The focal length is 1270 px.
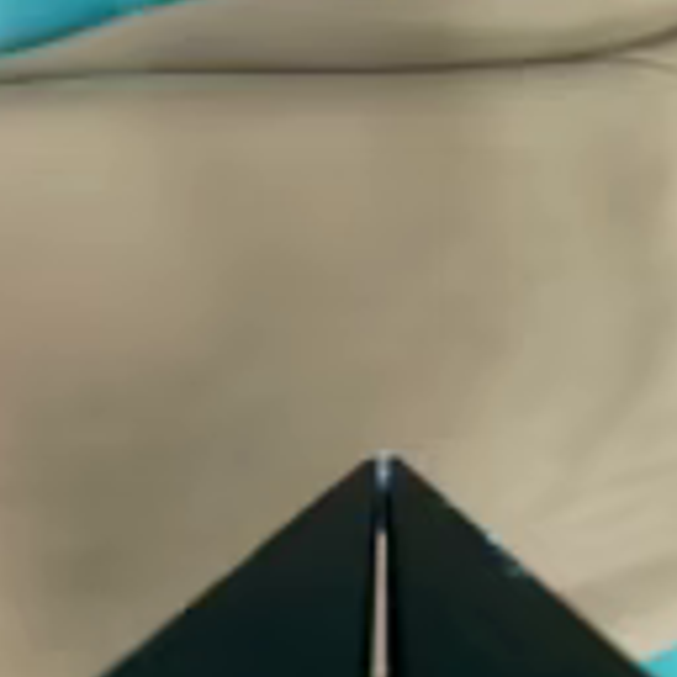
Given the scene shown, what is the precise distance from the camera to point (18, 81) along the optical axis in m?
0.23

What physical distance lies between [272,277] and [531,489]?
7.2cm

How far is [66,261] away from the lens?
0.781ft

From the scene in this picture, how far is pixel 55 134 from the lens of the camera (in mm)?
233

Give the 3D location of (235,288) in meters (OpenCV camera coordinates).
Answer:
(-0.020, -0.010, 0.245)

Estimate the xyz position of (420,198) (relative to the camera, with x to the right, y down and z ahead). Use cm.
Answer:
(1.6, -2.8, 24.8)

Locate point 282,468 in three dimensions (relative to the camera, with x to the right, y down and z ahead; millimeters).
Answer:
(-11, 26, 255)

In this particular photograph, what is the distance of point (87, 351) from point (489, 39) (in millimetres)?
99

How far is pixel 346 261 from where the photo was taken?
9.78 inches

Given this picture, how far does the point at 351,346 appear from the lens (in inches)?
9.94

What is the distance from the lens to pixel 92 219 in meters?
0.24

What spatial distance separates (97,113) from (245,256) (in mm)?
38

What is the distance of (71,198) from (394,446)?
0.263 feet

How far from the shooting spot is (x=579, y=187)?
0.26 m

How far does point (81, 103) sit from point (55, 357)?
0.05 m

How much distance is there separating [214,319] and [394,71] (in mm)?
60

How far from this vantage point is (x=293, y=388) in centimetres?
25.2

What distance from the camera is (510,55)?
0.25 meters
